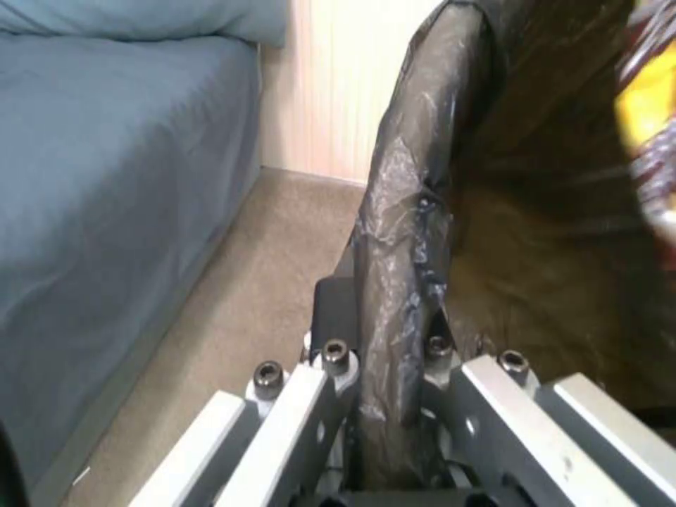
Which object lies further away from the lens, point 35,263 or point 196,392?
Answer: point 196,392
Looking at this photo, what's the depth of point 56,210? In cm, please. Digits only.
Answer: 36
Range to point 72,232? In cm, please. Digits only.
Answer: 36
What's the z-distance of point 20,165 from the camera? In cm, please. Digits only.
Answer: 38
